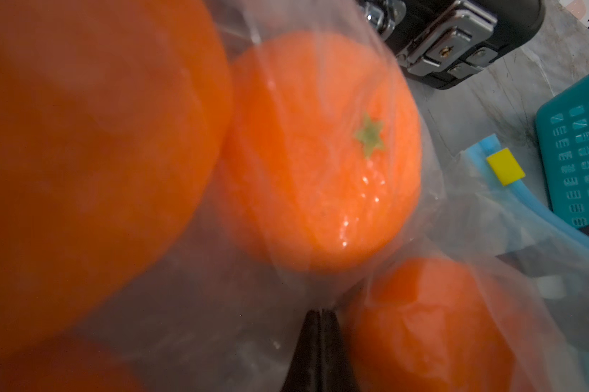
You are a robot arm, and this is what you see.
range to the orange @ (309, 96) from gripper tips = 3 in
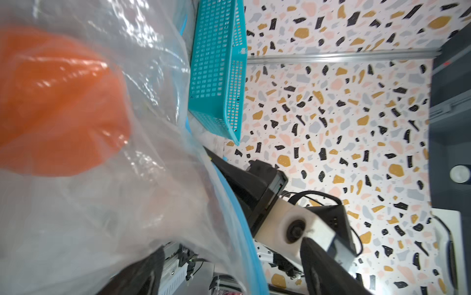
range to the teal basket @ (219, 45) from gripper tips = 15 in
